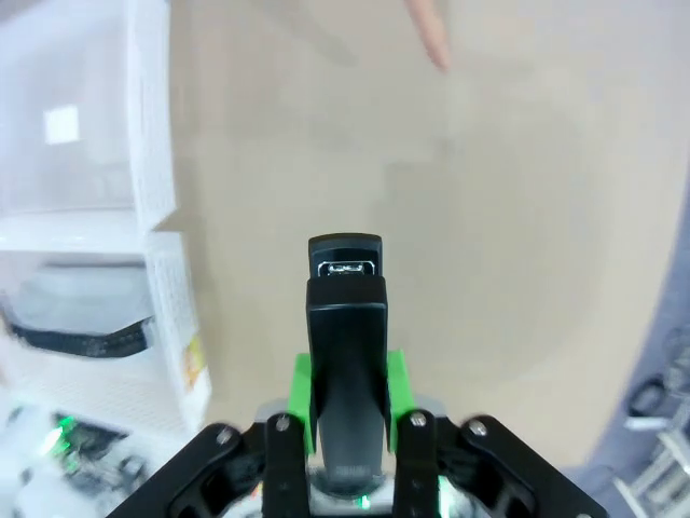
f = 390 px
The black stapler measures 2.4 centimeters across.
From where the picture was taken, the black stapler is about 11.9 centimeters away.
